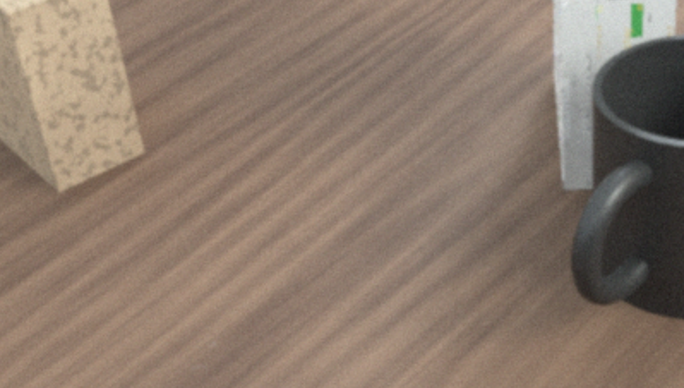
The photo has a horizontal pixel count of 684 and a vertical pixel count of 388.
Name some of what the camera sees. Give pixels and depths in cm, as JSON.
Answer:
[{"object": "box", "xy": [42, 54], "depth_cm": 56.4}]

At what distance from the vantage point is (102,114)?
1.949ft

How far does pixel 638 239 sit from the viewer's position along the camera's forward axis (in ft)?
1.559

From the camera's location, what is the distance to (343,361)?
0.488 meters

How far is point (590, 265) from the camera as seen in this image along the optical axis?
447 millimetres

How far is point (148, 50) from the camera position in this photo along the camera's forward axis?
2.289 ft

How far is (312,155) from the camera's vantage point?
1.971ft
